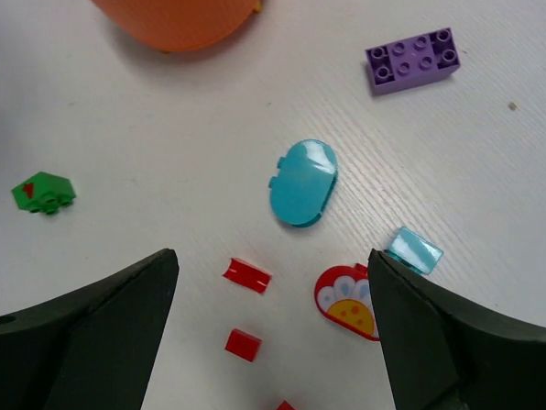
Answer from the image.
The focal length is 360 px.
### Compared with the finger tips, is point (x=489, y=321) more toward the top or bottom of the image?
bottom

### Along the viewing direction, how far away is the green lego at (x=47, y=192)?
11.5 inches

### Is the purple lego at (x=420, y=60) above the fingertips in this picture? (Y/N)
Y

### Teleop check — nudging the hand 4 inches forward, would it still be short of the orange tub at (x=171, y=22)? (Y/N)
Y

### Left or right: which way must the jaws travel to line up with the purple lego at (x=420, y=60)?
right

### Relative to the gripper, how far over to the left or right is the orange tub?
left: 3.1 inches

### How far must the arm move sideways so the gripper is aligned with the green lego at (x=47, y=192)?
left: 7.6 inches

